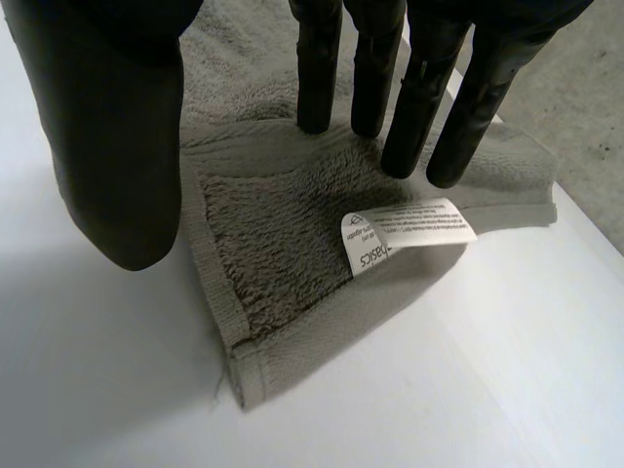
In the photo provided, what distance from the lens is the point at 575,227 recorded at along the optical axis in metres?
0.480

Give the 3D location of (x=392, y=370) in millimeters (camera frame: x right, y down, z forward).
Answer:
(33, 55, 151)

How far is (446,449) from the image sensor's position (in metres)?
0.143

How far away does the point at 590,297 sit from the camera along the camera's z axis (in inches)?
12.96

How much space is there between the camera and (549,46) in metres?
0.589

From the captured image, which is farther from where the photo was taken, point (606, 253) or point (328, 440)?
point (606, 253)

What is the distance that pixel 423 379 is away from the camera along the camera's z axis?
0.512ft

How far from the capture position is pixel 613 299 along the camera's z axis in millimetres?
370

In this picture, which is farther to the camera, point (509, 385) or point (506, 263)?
point (506, 263)

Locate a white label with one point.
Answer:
[409,228]

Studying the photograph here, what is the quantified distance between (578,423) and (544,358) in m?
0.034

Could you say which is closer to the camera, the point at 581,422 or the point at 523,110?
the point at 581,422

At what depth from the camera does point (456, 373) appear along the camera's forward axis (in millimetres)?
167

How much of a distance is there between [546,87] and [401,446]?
2.138 feet

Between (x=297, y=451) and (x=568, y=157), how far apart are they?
0.652 metres

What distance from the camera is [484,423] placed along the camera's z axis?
160 millimetres

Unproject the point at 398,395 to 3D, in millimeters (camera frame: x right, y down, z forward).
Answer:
(34, 63, 146)

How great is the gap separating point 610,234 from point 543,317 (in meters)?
0.445
